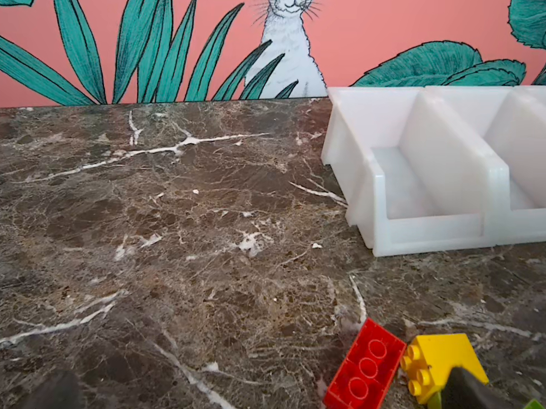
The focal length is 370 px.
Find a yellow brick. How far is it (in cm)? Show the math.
Position in the image: (435, 354)
Endpoints: (406, 374), (474, 352)
Size in the image = sqrt((474 - 406)**2 + (374 - 352)**2) = 71 px
True size ~ 4.8 cm
Depth = focal length * true size / size in the image = 370 * 4.8 / 71 = 25.0 cm
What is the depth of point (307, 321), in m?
0.302
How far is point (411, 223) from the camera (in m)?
0.335
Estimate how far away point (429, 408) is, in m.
0.253
